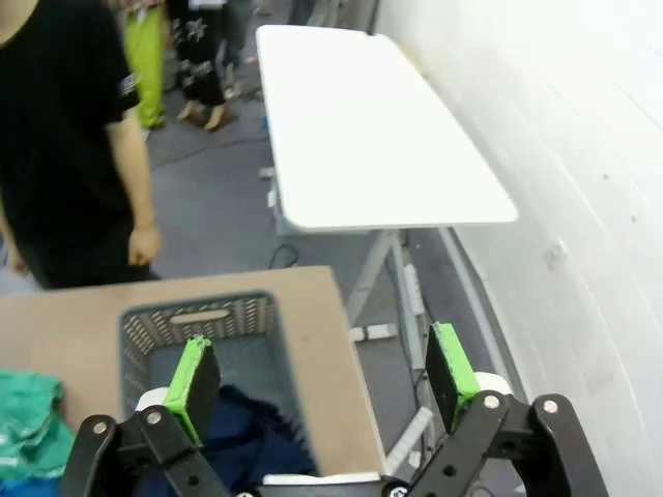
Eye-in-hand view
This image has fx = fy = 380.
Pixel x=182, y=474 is 47.5 centimetres above the work surface.
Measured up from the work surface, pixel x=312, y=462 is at 11.9 centimetres.
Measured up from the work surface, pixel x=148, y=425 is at 46.5 centimetres.
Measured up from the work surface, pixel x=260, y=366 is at 0.0 centimetres.
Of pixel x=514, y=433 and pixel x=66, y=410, pixel x=514, y=433 is higher.
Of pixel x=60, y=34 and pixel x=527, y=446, pixel x=60, y=34 is lower.
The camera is 56.8 centimetres above the work surface.
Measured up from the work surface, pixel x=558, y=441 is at 49.2 centimetres.
